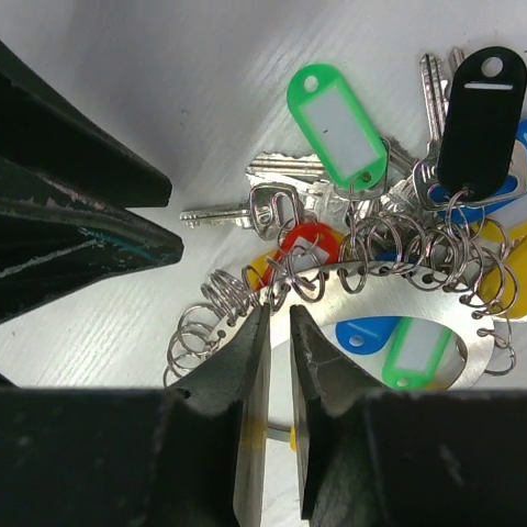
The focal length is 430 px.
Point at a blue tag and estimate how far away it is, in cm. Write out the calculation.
Pixel: (359, 335)
Opposite edges: (338, 338), (391, 334)
Apparent size = √((391 − 338)² + (338 − 334)²) = 53 px
Actual size ≈ 2.2 cm
Distance from the camera = focal length × actual size ÷ apparent size = 430 × 2.2 ÷ 53 = 17.8 cm
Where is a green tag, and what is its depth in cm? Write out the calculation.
Pixel: (327, 112)
Opposite edges: (302, 69), (373, 186)
Apparent size = √((373 − 302)² + (186 − 69)²) = 137 px
Actual size ≈ 4.9 cm
Distance from the camera = focal length × actual size ÷ apparent size = 430 × 4.9 ÷ 137 = 15.4 cm
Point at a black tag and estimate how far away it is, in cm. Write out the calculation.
Pixel: (486, 98)
Opposite edges: (467, 200), (496, 47)
Apparent size = √((496 − 467)² + (200 − 47)²) = 156 px
Actual size ≈ 4.8 cm
Distance from the camera = focal length × actual size ÷ apparent size = 430 × 4.8 ÷ 156 = 13.2 cm
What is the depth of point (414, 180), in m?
0.155
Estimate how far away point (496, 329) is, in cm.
17.2
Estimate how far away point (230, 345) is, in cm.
10.4
